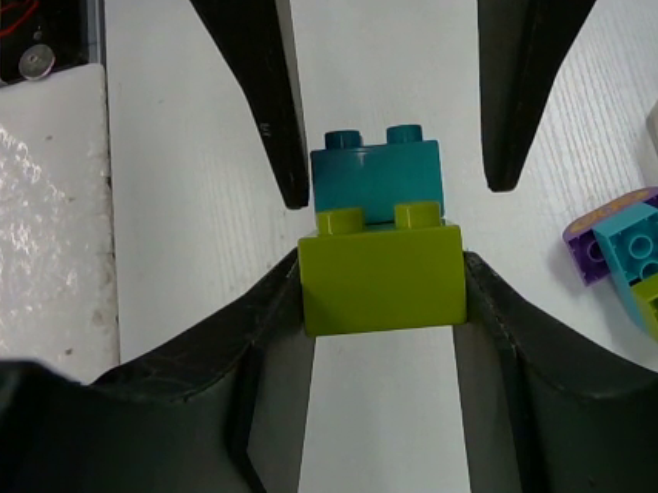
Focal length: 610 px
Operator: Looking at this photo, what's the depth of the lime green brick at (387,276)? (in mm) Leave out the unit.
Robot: 117
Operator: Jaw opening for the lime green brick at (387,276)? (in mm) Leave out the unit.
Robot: 19
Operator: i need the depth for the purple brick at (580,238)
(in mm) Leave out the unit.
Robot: 339
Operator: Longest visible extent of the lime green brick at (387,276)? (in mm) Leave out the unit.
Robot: 31
